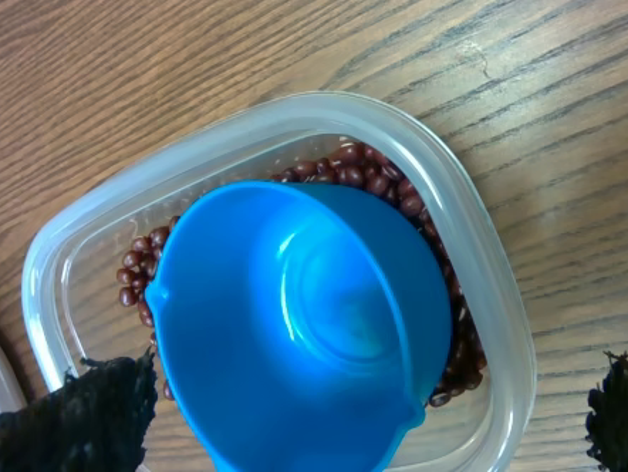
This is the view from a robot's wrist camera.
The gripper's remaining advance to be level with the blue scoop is 0.070 m.
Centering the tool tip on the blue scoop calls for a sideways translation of 0.031 m left.
